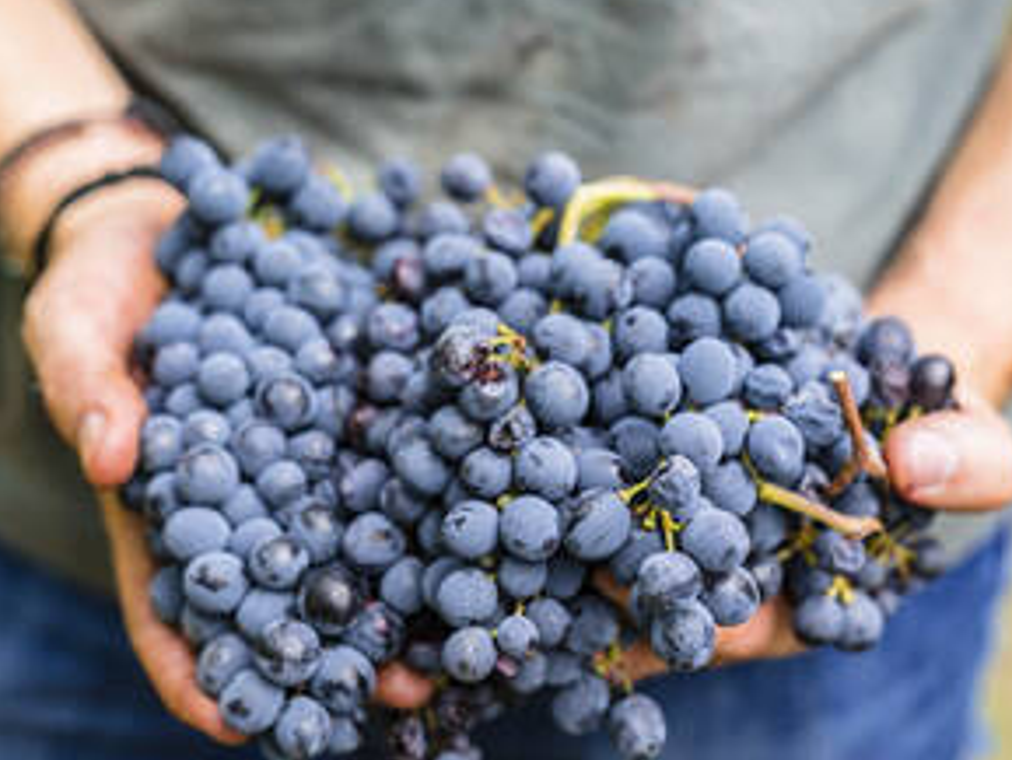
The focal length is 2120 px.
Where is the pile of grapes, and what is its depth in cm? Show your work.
Position in the image: (502, 446)
Edge pixels: (145, 446), (950, 404)
Size in the image = sqrt((950 - 145)^2 + (446 - 404)^2) = 806 px
Real size ≈ 18.8 cm
Distance from the camera = focal length * real size / size in the image = 2120 * 18.8 / 806 = 49.4 cm
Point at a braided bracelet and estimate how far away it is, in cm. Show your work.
Position in the image: (75, 197)
Edge pixels: (29, 253), (152, 166)
Size in the image = sqrt((152 - 29)^2 + (253 - 166)^2) = 151 px
Real size ≈ 4.0 cm
Distance from the camera = focal length * real size / size in the image = 2120 * 4.0 / 151 = 56.2 cm
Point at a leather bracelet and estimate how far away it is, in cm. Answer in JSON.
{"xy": [43, 141], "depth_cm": 57.5}
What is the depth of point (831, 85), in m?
0.576
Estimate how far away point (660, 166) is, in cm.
56.1
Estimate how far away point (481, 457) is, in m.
0.473
